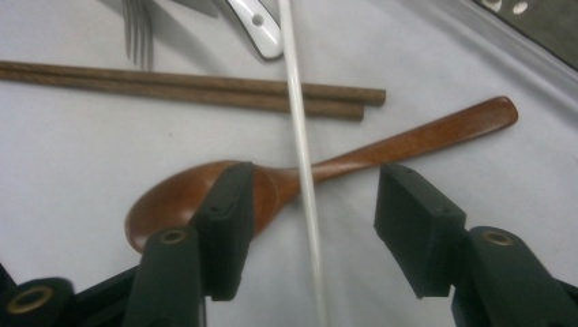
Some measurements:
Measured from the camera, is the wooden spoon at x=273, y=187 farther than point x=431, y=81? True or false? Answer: False.
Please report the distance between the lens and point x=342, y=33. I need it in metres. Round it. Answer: Depth: 0.16 m.
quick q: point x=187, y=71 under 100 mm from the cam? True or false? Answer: False.
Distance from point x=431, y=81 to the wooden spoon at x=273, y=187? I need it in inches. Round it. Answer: I get 4 in.
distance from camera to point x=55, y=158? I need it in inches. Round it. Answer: Somewhere near 6 in.
